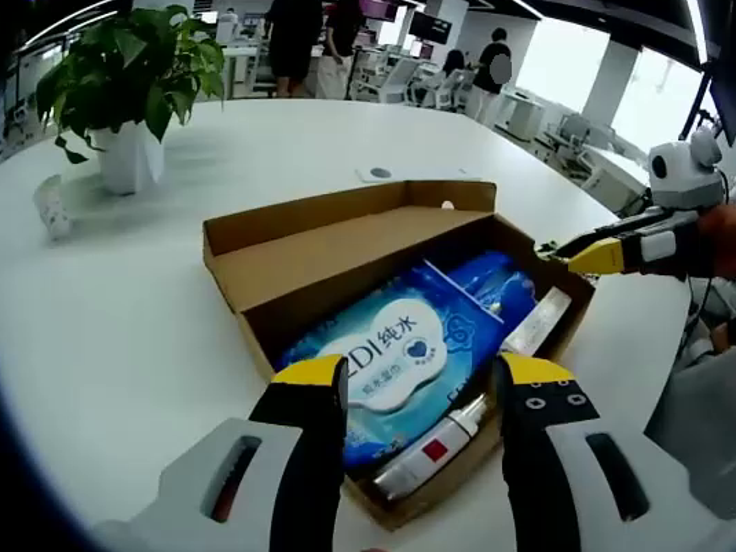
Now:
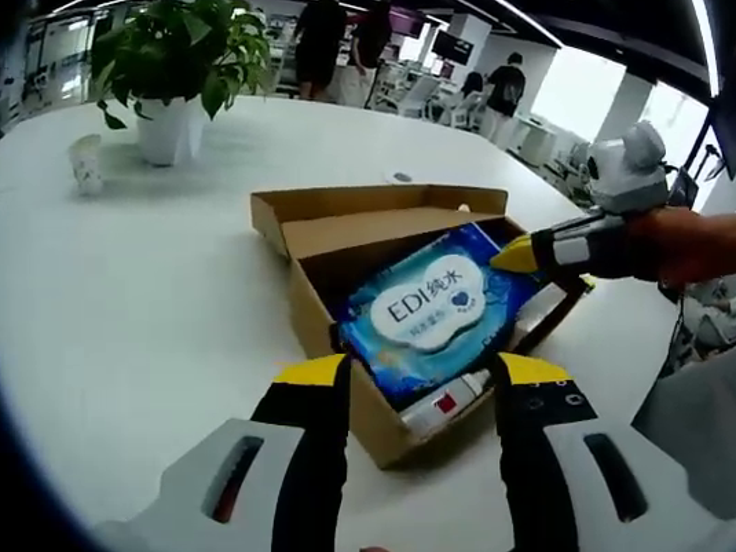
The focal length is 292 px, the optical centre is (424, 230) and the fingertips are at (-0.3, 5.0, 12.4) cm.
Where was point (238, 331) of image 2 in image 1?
[198, 371]
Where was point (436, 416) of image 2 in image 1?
[424, 465]
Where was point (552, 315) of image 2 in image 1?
[562, 322]
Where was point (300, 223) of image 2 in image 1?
[254, 249]
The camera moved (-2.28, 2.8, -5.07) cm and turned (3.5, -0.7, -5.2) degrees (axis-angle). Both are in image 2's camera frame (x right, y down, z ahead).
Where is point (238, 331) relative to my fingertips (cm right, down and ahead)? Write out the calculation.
Same point in image 1: (198, 371)
Lens distortion: too large to triangulate
Estimated depth ≈ 21.7 cm
Right of the camera ≈ -17.1 cm
Down from the camera ≈ 9.2 cm
Offset = (right, down, depth) - fingertips = (-17.1, 9.2, 21.7) - (-0.3, 5.0, 12.4) = (-16.8, 4.2, 9.3) cm
Between the fingers? no
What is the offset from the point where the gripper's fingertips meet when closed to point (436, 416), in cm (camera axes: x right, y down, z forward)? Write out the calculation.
Same point in image 1: (424, 465)
Lens distortion: too large to triangulate
Estimated depth ≈ 19.4 cm
Right of the camera ≈ 1.0 cm
Down from the camera ≈ 14.4 cm
Offset = (right, down, depth) - fingertips = (1.0, 14.4, 19.4) - (-0.3, 5.0, 12.4) = (1.3, 9.4, 7.0) cm
Between the fingers? no
